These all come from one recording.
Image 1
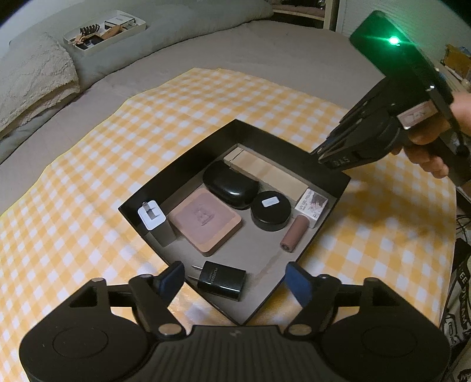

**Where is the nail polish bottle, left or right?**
right

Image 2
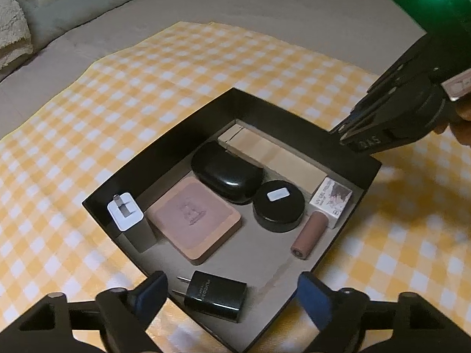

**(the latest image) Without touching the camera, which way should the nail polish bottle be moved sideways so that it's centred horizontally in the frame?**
left

